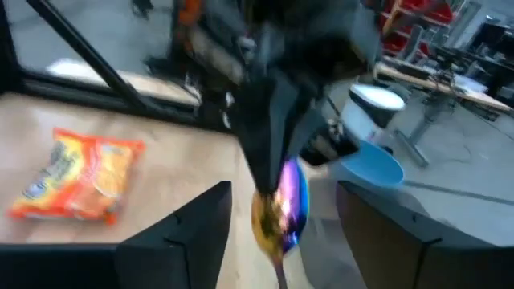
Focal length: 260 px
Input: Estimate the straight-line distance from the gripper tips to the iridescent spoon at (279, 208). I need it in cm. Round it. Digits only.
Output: 5
